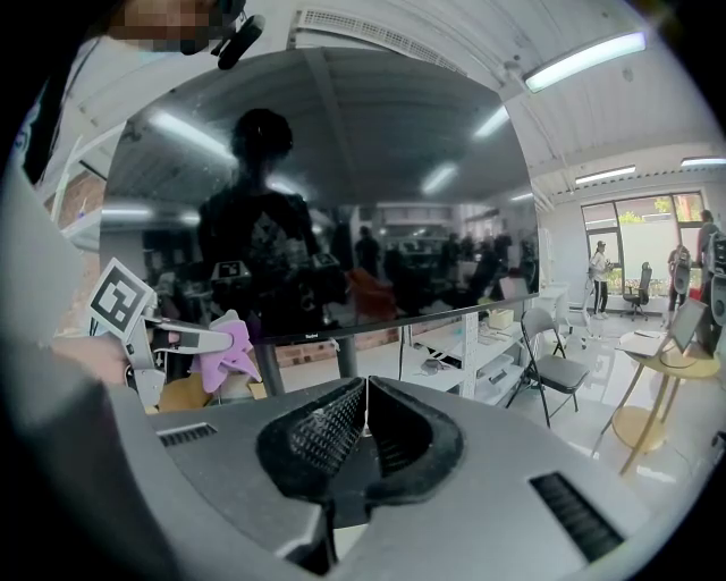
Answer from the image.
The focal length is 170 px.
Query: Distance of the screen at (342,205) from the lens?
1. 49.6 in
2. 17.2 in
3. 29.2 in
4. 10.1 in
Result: 4.
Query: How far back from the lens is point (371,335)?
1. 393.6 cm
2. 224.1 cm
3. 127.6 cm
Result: 3.
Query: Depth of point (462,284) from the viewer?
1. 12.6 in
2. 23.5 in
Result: 1.
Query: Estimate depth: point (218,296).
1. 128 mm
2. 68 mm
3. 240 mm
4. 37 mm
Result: 3.
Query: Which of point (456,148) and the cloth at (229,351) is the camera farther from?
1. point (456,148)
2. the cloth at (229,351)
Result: 1.
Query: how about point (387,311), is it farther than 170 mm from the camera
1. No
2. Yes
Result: 2.
